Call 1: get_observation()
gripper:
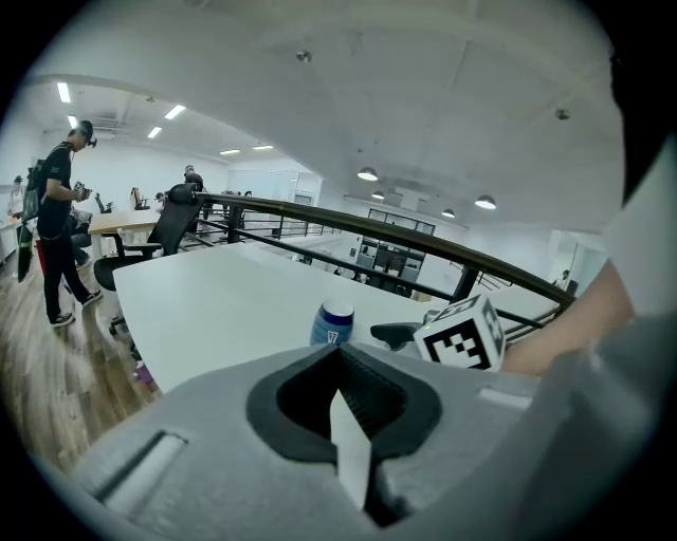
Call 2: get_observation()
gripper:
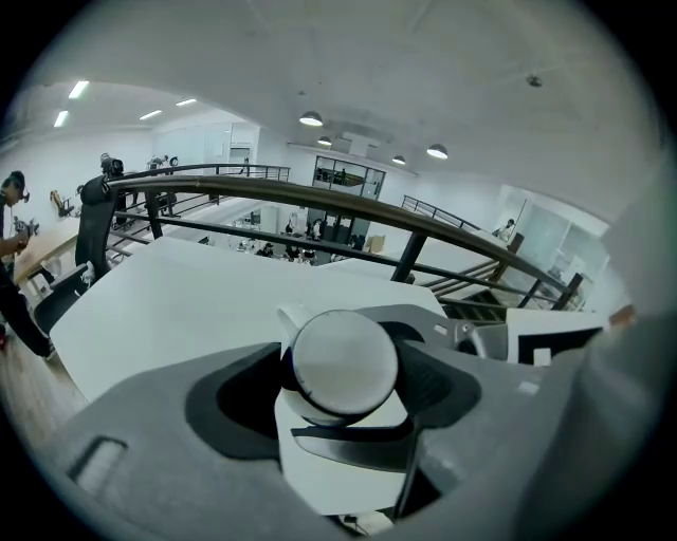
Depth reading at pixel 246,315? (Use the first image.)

12in

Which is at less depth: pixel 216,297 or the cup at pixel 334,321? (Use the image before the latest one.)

the cup at pixel 334,321

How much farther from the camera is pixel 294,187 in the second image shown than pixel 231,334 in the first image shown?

10in

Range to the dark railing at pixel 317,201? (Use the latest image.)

21in

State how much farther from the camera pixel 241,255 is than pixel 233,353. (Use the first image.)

16in

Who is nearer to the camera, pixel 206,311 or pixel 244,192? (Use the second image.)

pixel 206,311

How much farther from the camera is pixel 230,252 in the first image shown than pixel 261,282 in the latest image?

7in

